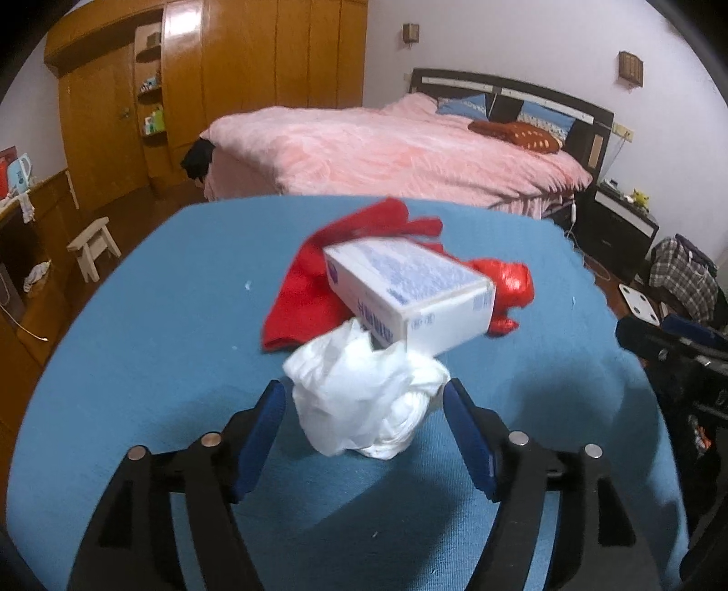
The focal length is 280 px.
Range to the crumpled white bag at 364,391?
9.8 cm
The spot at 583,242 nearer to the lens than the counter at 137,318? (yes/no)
no
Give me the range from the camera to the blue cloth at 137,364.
15.0 cm
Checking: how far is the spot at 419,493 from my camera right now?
11.1 cm
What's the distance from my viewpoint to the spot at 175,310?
19.1 cm
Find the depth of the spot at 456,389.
9.8 cm
